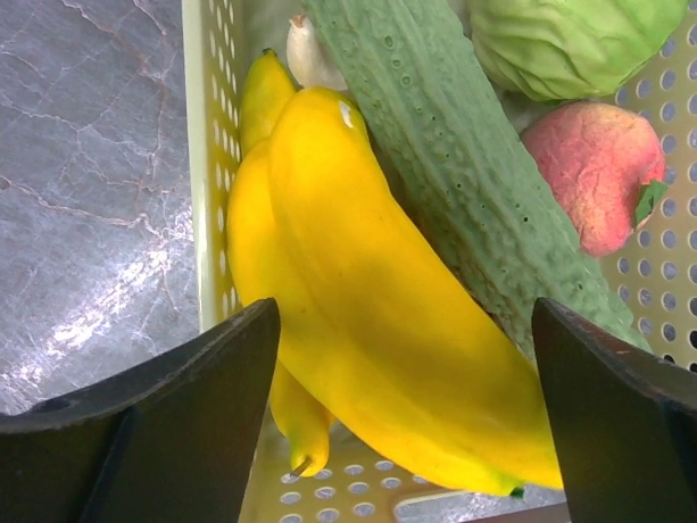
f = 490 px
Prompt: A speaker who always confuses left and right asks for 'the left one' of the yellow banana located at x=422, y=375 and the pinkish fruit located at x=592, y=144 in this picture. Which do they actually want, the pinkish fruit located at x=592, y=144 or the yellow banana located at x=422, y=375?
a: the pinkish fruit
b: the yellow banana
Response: a

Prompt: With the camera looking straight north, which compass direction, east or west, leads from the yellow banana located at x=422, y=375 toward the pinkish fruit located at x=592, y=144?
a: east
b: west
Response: a

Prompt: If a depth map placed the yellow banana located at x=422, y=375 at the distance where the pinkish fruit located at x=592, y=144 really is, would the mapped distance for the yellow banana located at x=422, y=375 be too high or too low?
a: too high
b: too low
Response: a

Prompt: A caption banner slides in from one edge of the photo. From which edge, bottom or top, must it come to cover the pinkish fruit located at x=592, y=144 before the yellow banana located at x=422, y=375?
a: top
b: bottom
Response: a

